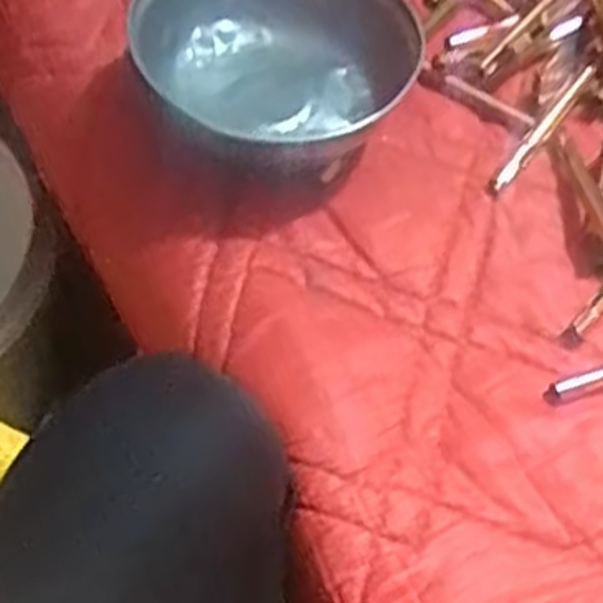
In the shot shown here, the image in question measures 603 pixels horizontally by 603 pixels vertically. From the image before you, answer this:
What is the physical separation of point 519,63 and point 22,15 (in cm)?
28.2

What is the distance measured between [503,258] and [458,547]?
158 millimetres

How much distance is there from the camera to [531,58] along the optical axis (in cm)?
56.0

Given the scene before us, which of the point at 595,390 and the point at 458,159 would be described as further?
the point at 458,159

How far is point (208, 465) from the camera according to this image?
390mm

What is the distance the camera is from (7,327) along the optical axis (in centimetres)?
67.8

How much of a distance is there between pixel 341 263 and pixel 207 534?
153mm

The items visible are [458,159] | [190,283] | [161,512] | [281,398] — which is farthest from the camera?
[458,159]

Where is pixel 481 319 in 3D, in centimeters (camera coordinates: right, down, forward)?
(8.5, 0.9, 47.3)

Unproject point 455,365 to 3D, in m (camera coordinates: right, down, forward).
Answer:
(0.071, 0.030, 0.459)

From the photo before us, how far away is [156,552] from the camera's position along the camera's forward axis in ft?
1.26

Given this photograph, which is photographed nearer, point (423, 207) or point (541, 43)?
point (423, 207)

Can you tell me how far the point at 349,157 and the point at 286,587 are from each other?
219mm

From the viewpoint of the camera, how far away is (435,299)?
0.48 m

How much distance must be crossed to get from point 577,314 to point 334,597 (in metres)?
0.19

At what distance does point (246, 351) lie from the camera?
0.44 m

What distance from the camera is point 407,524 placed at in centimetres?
40.4

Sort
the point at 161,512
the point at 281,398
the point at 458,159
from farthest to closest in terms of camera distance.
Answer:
the point at 458,159 > the point at 281,398 > the point at 161,512

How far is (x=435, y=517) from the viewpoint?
0.41 m

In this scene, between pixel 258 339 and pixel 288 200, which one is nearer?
pixel 258 339

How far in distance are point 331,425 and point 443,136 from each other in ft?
0.60

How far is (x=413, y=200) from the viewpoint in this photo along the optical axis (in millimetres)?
505

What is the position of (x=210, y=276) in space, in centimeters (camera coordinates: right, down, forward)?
(-4.3, -1.1, 47.5)
